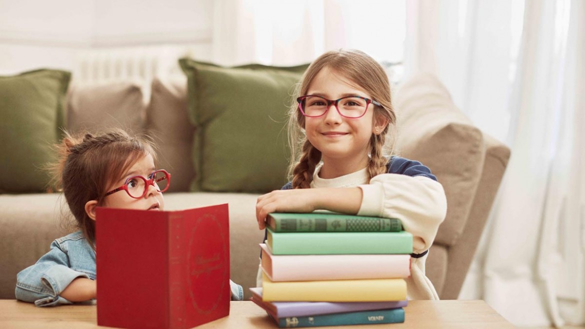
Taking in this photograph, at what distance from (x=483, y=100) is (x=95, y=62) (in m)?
2.37

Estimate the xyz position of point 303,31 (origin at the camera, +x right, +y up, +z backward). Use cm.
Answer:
(6, 72, -302)

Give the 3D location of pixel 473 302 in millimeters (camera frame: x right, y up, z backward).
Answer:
(314, -240, -967)

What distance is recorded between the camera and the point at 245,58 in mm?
3105

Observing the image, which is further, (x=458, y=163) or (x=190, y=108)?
(x=190, y=108)

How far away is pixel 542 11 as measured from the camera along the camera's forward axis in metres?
2.39

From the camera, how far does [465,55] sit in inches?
103

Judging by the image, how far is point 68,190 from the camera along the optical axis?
118 centimetres

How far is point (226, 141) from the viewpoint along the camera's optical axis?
7.14ft

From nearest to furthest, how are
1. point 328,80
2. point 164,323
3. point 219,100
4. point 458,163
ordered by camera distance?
point 164,323 < point 328,80 < point 458,163 < point 219,100

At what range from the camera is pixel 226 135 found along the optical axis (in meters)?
2.18

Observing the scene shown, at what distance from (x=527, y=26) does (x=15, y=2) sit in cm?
307

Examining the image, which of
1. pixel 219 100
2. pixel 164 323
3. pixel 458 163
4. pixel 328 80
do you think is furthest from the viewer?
pixel 219 100

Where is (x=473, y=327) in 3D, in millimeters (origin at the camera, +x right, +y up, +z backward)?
(270, -243, -832)

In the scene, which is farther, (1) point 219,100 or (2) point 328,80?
(1) point 219,100

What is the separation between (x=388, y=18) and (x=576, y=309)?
1.64 meters

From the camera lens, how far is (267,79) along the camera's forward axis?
2.27m

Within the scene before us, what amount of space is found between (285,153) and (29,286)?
4.22 ft

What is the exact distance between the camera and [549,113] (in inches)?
94.3

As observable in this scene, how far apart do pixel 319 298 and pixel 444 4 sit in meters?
2.19

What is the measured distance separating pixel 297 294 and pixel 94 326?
0.31 m

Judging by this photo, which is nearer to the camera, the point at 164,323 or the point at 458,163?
the point at 164,323

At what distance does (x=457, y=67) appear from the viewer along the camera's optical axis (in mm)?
2658
